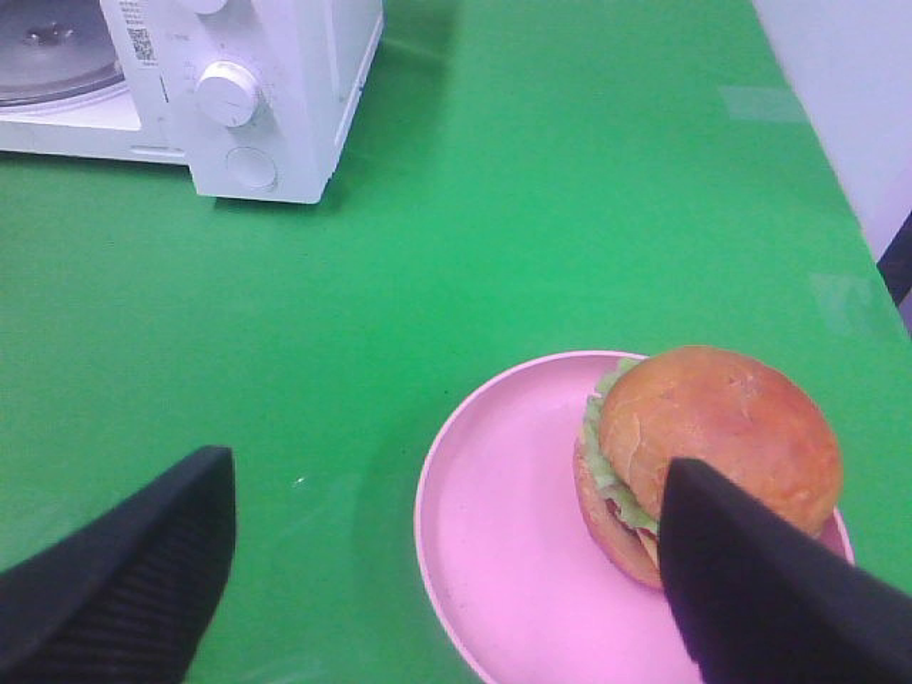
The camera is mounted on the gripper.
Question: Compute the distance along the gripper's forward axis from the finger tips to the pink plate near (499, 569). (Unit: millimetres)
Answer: approximately 191 mm

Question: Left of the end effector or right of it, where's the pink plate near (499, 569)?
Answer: right

